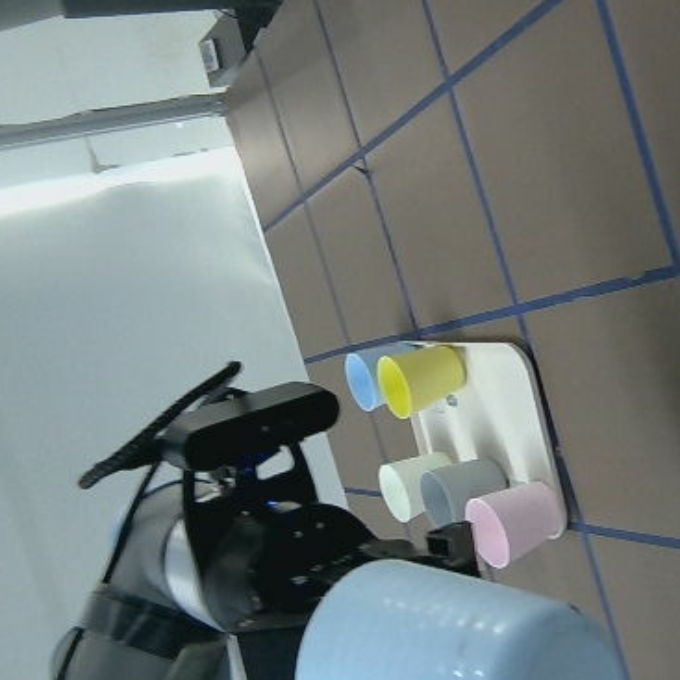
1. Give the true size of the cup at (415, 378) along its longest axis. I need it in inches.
3.9
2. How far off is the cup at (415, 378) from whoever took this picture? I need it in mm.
995
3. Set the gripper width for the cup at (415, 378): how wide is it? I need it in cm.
6.5
